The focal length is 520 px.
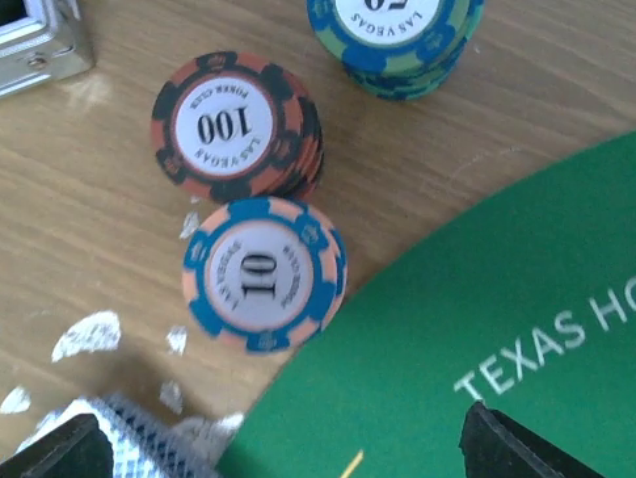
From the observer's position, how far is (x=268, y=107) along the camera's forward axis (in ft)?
0.436

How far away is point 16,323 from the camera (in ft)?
0.565

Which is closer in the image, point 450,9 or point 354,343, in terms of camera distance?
point 450,9

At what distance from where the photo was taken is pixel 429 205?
16.9cm

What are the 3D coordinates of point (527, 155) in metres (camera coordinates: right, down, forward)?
(0.067, -0.026, 0.169)

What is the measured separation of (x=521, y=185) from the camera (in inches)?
6.57

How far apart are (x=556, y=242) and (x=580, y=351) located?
0.113 ft

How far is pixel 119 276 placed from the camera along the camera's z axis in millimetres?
172

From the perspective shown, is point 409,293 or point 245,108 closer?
point 245,108

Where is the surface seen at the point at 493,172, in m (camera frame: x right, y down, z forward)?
(0.056, -0.021, 0.169)

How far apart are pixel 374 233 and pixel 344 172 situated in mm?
22

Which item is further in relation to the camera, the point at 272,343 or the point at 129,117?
the point at 129,117

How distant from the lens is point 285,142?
0.132 m

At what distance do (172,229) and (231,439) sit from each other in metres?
0.073

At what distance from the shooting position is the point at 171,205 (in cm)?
17.3

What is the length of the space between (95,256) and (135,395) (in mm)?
50

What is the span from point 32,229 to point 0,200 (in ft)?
0.053

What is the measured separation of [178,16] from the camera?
7.00 inches

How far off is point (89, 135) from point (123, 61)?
2.9 centimetres

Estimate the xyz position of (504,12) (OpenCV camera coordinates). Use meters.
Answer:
(0.060, -0.073, 0.173)

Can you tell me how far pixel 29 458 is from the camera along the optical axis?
0.230 ft
